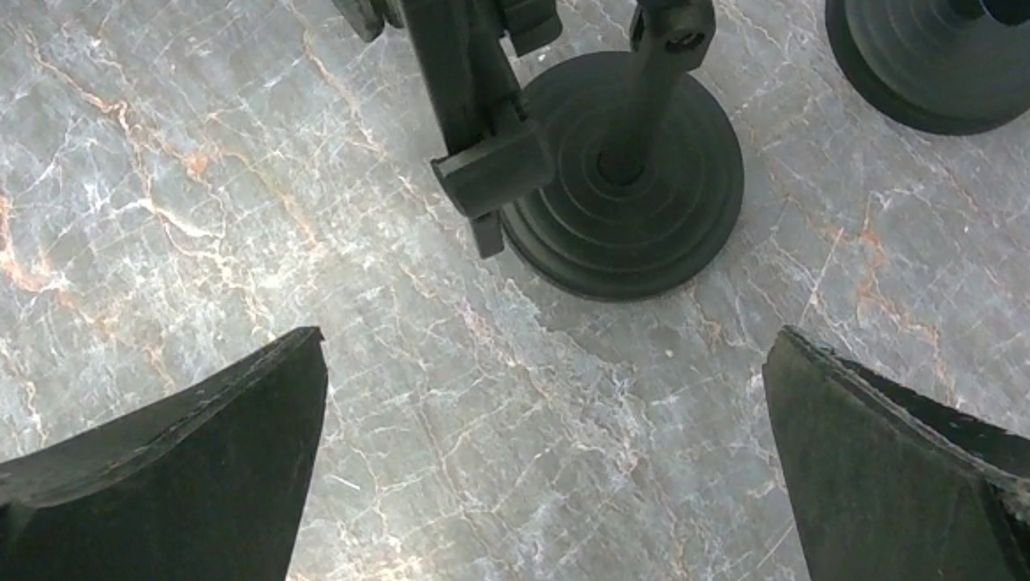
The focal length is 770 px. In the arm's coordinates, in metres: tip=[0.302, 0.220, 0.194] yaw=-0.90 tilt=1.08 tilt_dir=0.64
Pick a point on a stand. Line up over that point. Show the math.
Stand: pixel (955, 71)
Where the gripper would land: (530, 377)
Gap right in the picture ≈ 0.191 m
Gap up in the picture ≈ 0.134 m
Picture right, in the arm's axes = (cos(yaw), sin(yaw)) = (cos(-0.90), sin(-0.90)) = (0.622, -0.783)
Picture up, in the arm's axes = (-sin(yaw), cos(yaw)) = (0.783, 0.622)
Move = gap right · picture right + gap up · picture up = 0.191 · (0.622, -0.783) + 0.134 · (0.783, 0.622) = (0.224, -0.066) m
New position = tip + move = (0.302, 0.220) + (0.224, -0.066) = (0.526, 0.154) m
Length of the move = √(0.224² + (-0.066)²) = 0.234 m
Lined up before the move (within 0.02 m)? 0.234 ≥ 0.02, so no
